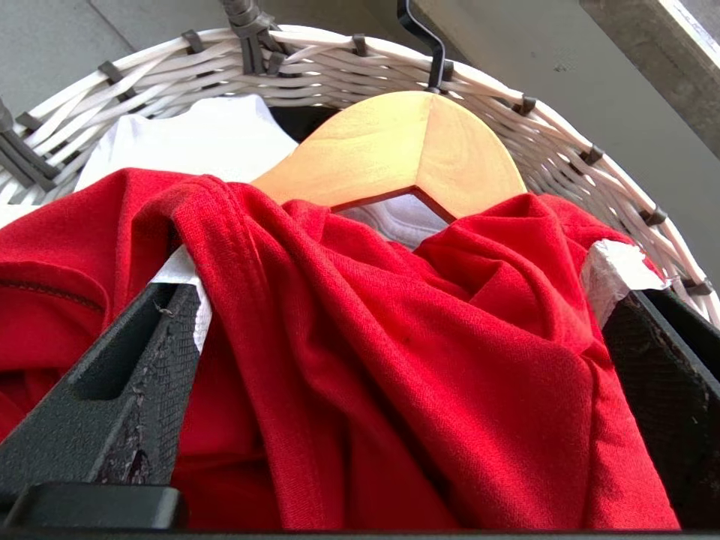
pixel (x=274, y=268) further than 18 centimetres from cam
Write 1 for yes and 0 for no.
0
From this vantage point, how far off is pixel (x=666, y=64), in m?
Pixel (x=666, y=64) sits about 0.337 metres away.
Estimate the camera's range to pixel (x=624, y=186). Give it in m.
It's 0.221 metres away.
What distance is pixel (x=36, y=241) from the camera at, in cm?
17.3 centimetres from the camera.
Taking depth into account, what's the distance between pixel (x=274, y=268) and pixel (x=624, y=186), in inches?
Straight line: 7.1 inches.
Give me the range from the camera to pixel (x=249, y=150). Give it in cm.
It's about 22.9 centimetres away.
